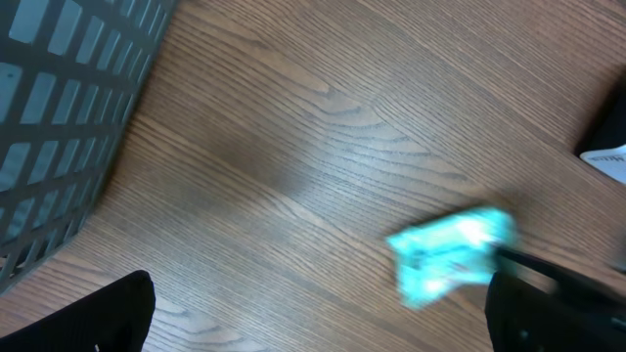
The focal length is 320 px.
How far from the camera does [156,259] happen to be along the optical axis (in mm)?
329

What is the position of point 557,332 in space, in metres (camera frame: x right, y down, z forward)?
(0.051, 0.033, 0.066)

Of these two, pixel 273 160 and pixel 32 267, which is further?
pixel 273 160

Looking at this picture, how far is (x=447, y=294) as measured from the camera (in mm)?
374

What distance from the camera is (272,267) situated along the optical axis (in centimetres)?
34.5

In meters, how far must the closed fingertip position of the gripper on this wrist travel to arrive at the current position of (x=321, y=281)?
0.271

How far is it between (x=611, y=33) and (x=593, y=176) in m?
0.163

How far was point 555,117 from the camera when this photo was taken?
14.24 inches

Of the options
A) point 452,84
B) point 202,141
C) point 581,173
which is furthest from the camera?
point 581,173

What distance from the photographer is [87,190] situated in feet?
0.875

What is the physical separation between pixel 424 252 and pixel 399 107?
0.540 ft

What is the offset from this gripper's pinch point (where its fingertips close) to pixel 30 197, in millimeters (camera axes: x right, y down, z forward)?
(-162, -22, 85)

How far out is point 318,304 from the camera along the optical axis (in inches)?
14.03

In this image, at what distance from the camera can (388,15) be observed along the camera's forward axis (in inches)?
12.84

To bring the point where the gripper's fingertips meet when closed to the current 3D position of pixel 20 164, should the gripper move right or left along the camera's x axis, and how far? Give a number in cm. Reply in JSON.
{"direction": "left", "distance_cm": 14.7}

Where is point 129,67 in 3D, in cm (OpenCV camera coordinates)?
(-14.2, -8.3, 24.2)

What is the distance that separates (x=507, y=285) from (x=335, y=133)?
0.865 ft

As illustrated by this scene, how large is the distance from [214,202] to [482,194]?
29.9 cm

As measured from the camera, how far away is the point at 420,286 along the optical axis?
1.195ft

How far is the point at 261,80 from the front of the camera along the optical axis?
1.048 feet

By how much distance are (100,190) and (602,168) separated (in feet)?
1.778

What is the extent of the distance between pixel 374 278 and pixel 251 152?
19.6cm

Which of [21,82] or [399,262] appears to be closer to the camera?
[21,82]

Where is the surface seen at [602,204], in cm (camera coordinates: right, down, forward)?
(35.2, 3.4, 38.4)

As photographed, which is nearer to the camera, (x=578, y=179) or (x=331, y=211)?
(x=331, y=211)

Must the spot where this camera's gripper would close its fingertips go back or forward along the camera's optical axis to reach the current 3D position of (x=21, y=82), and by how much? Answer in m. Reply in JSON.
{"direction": "forward", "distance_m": 0.042}

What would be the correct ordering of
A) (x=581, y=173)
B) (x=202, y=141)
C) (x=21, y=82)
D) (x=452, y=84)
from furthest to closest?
(x=581, y=173) > (x=452, y=84) > (x=202, y=141) > (x=21, y=82)
